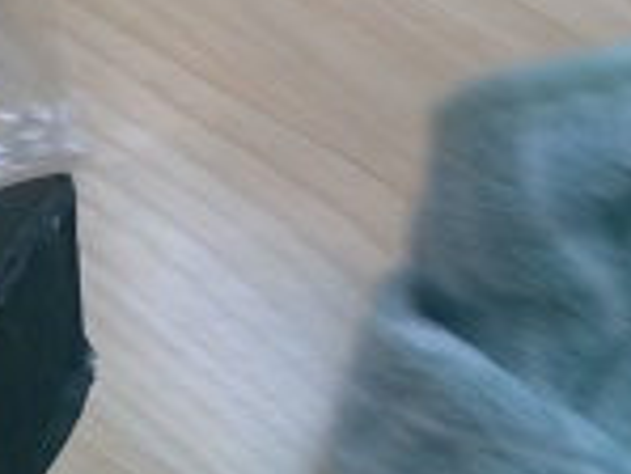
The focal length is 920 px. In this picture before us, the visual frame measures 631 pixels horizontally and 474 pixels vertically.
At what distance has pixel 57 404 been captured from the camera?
89 mm

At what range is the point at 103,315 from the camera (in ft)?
0.684

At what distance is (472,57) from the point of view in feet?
0.822

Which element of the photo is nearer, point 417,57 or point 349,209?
point 349,209

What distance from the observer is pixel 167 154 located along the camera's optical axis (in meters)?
0.230

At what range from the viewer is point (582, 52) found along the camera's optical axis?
25.3 centimetres

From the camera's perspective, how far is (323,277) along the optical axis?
0.216 metres

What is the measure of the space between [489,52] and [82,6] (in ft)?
0.372

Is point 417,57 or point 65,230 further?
point 417,57

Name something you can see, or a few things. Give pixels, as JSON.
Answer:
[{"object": "cloth", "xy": [582, 391]}]

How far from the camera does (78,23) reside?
0.248 meters

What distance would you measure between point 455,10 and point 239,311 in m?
0.110

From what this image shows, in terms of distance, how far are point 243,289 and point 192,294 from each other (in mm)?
12

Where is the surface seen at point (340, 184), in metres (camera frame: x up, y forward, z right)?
(0.013, 0.228, 0.006)

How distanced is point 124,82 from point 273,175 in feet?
0.159

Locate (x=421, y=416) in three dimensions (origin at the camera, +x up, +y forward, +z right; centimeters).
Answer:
(-3.1, 16.1, 1.8)

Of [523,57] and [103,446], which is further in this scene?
[523,57]

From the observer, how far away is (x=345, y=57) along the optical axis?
0.814ft
